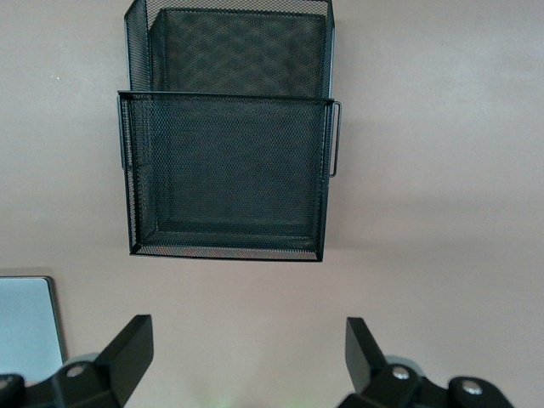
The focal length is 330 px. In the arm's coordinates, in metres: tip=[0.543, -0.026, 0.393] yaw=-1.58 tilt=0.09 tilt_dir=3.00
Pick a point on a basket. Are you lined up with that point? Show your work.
Basket: at (227, 110)
Going straight down, the gripper lands at: (267, 194)
Gap right in the picture ~ -0.061 m
Gap up in the picture ~ 0.135 m
Picture right, in the arm's axes = (cos(yaw), sin(yaw)) = (cos(-1.58), sin(-1.58)) = (-0.009, -1.000)
Picture up, in the arm's axes = (-sin(yaw), cos(yaw)) = (1.000, -0.009)
Move = gap right * picture right + gap up * picture up = -0.061 * (-0.009, -1.000) + 0.135 * (1.000, -0.009) = (0.136, 0.060) m
New position = tip + move = (0.543, -0.026) + (0.136, 0.060) = (0.679, 0.034) m
Length of the move = sqrt(0.136**2 + 0.060**2) = 0.149 m
Lined up (within 0.02 m)? 0.149 >= 0.02, so no
